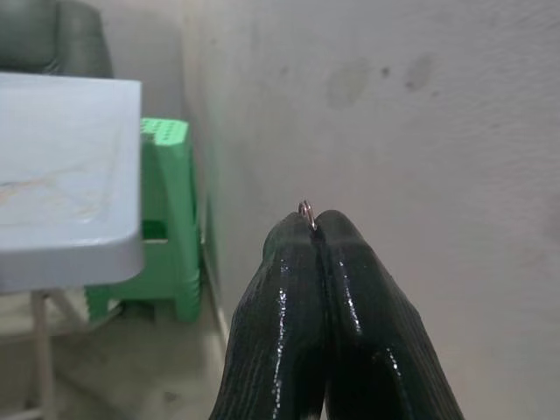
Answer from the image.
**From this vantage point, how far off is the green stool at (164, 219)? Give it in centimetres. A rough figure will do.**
90 centimetres from the camera.

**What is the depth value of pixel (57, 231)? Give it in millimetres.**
The depth is 278 millimetres.

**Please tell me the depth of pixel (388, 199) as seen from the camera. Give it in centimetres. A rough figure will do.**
Approximately 29 centimetres.

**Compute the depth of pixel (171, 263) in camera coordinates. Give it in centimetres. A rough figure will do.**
Approximately 96 centimetres.

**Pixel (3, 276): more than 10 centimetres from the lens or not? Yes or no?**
yes

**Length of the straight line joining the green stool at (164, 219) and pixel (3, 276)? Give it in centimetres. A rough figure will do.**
Around 66 centimetres.

